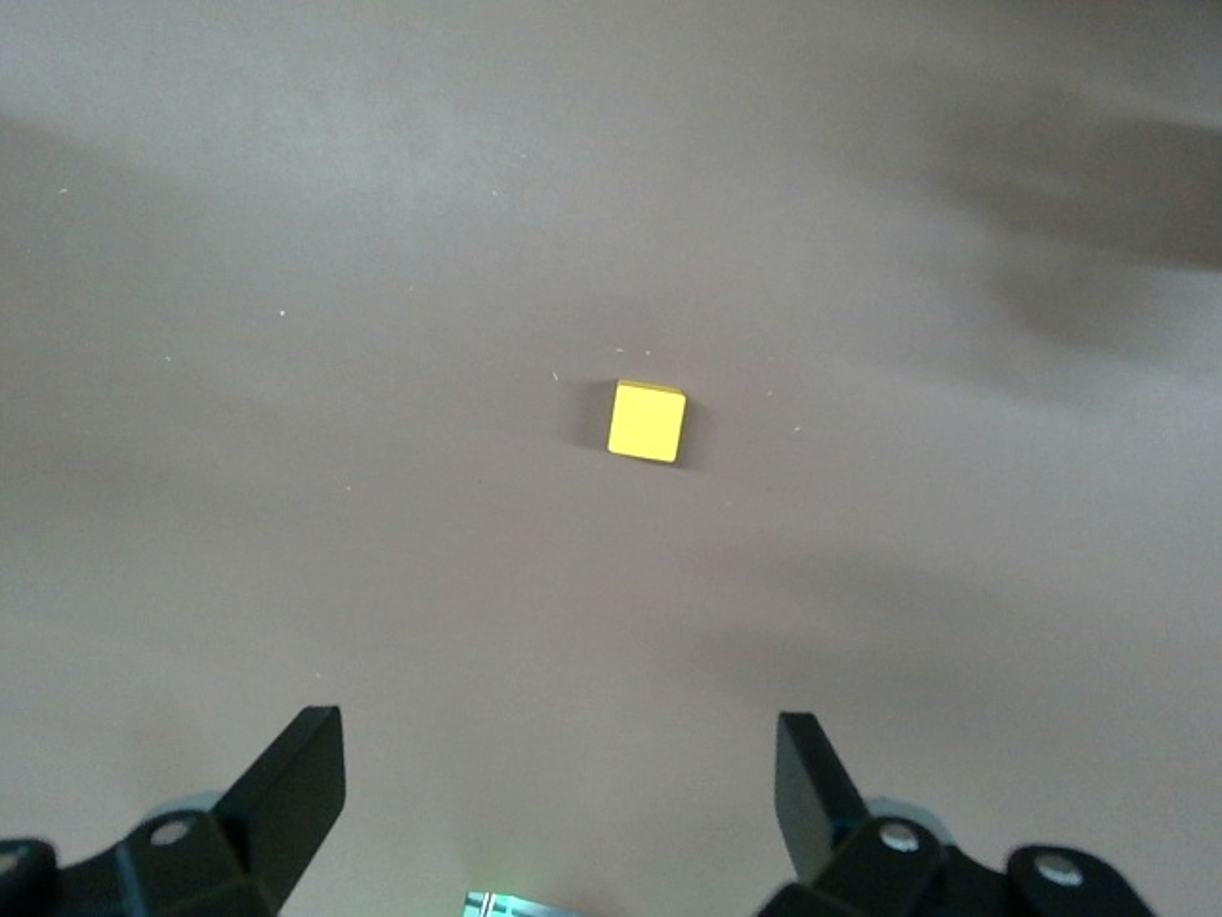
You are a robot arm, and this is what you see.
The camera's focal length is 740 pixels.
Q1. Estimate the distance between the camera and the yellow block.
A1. around 0.539 m

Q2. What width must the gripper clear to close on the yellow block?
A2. around 0.049 m

